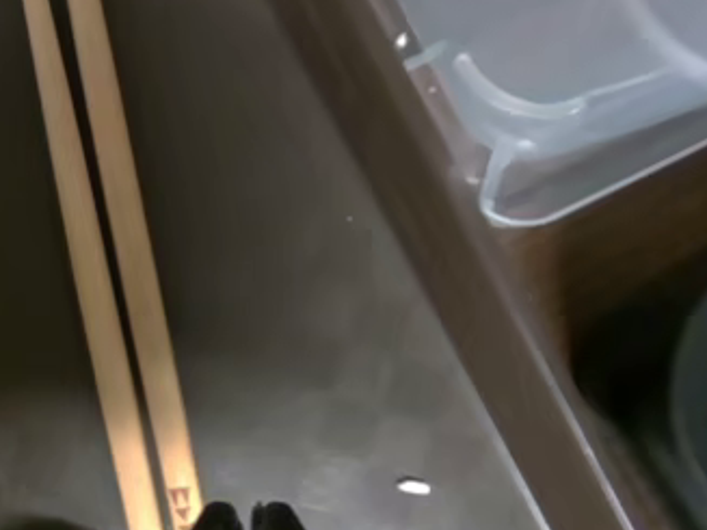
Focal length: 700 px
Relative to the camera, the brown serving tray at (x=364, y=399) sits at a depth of 15.3 centimeters.
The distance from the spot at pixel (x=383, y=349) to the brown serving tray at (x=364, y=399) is 1.1 centimeters.
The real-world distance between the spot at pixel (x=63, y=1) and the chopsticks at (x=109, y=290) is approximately 6.2 centimeters.
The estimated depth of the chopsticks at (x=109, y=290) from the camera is 14.2 centimeters.
